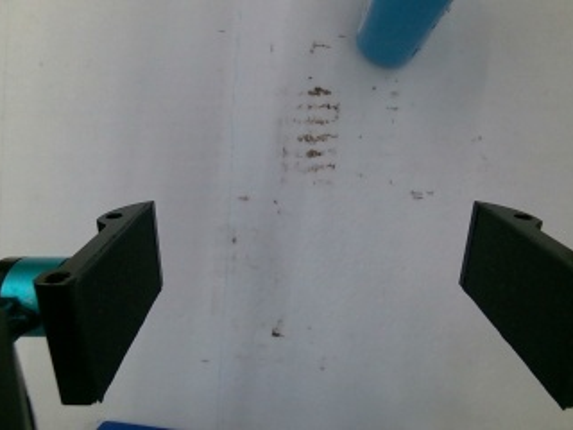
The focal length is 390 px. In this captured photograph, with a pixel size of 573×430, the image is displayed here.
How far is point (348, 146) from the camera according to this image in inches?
11.05

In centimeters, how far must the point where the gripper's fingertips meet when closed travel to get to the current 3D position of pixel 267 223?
17.2

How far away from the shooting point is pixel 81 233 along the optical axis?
0.947 ft

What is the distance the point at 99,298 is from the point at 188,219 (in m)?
0.216

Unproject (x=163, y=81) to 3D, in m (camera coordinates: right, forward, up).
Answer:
(-0.091, 0.283, 0.099)

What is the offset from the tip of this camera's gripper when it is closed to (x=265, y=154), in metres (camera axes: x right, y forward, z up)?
(-0.023, 0.170, 0.050)

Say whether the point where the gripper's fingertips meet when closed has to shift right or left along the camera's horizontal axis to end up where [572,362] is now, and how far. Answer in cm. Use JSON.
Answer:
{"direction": "right", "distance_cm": 4.5}

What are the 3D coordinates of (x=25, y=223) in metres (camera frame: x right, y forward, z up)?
(-0.200, 0.290, -0.006)

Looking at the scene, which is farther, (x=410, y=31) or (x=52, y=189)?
(x=52, y=189)

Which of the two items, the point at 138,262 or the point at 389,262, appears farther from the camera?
the point at 389,262

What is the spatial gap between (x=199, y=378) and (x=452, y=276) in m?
0.200

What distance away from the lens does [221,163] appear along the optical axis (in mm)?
283

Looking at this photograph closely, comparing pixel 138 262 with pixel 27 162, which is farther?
pixel 27 162

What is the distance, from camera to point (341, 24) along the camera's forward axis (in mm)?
279

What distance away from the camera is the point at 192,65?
282 mm

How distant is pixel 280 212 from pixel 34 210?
18.8cm

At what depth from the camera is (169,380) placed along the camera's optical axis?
289 millimetres

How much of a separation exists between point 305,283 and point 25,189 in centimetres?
22.4

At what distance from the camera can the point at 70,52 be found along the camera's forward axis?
0.933 ft

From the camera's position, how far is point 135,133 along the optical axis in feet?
0.934

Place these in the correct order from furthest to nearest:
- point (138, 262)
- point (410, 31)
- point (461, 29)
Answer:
point (461, 29) > point (410, 31) > point (138, 262)

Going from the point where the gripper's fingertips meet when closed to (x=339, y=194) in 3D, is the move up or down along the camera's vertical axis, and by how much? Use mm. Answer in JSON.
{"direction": "up", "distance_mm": 21}

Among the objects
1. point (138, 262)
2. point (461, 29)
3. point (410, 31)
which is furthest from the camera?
point (461, 29)

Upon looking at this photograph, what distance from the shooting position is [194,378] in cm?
28.8

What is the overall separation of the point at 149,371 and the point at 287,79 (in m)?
0.241

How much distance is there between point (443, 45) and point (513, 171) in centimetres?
10.2

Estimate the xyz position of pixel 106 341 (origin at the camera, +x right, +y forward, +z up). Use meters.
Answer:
(-0.035, 0.075, -0.025)
